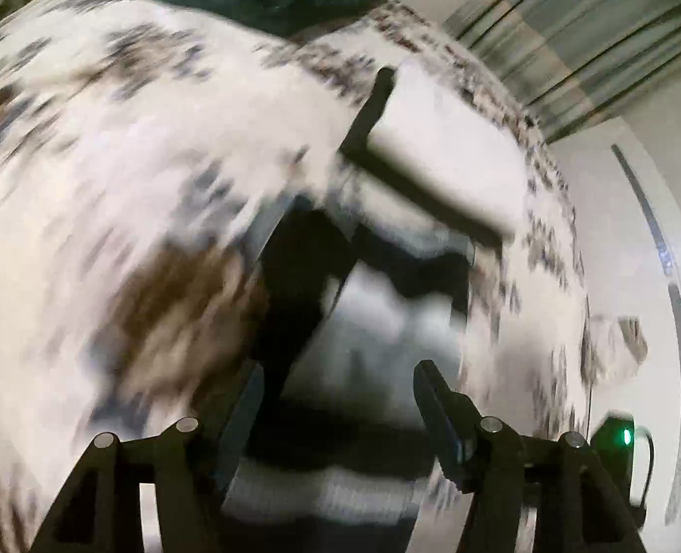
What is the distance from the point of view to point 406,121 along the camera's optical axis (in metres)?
0.34

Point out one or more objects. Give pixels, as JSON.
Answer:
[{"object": "floor", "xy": [640, 245]}, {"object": "floral bedspread", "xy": [87, 196]}]

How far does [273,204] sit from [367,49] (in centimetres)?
49.1

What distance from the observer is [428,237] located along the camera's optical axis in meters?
0.39

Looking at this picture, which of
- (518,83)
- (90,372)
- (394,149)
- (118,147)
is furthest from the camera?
(518,83)

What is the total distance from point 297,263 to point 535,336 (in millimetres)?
497

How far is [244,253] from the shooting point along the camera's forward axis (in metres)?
0.26

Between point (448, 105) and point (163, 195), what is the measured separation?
0.42m

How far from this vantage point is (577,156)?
1018 mm

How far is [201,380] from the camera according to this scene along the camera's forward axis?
207 mm

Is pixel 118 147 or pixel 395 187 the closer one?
pixel 118 147

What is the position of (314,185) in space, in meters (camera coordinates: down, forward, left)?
(-0.102, 0.328, 0.029)

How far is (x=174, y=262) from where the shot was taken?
0.740 feet

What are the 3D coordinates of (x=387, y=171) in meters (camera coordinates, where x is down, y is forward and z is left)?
(-0.131, 0.361, -0.059)

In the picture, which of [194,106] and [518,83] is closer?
[194,106]

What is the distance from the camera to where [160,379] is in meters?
0.19

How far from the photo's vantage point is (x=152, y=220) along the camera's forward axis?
0.740ft

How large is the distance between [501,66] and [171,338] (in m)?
1.66
